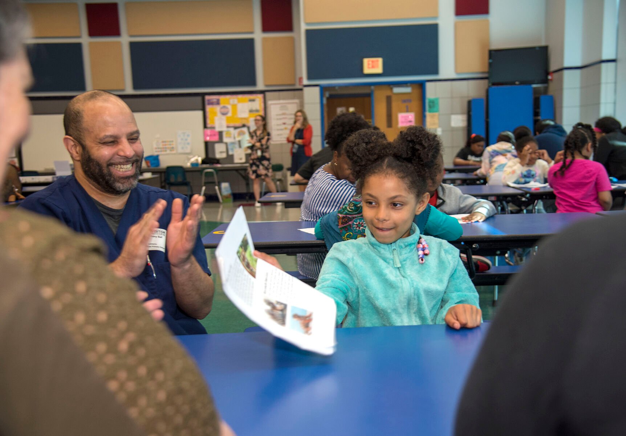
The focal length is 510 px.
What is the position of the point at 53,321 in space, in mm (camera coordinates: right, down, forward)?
(-186, 75, 369)

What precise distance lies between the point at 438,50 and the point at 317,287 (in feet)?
30.4

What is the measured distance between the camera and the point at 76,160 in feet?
6.08

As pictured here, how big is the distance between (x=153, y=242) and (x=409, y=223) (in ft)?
2.82

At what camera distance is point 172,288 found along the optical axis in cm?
171

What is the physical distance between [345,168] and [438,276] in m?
1.50

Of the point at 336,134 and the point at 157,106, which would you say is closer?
the point at 336,134

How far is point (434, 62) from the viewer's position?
32.2 ft

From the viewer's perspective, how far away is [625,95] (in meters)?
8.40

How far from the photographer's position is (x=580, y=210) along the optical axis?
161 inches

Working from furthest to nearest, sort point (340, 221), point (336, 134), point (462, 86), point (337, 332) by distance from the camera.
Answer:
point (462, 86)
point (336, 134)
point (340, 221)
point (337, 332)

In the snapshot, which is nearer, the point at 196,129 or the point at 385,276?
the point at 385,276

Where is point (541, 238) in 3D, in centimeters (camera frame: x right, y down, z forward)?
(117, 10, 263)

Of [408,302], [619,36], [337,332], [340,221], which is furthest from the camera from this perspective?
[619,36]

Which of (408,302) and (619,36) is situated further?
(619,36)

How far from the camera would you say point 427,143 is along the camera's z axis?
5.99 feet

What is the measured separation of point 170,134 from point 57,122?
2.36 m

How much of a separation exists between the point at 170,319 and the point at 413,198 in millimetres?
890

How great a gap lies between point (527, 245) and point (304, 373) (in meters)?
2.03

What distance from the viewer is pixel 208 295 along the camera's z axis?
1706 mm

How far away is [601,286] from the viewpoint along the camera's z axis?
0.43 meters

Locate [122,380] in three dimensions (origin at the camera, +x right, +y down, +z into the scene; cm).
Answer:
(-15, 13, 40)

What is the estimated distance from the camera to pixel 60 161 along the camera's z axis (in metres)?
7.04
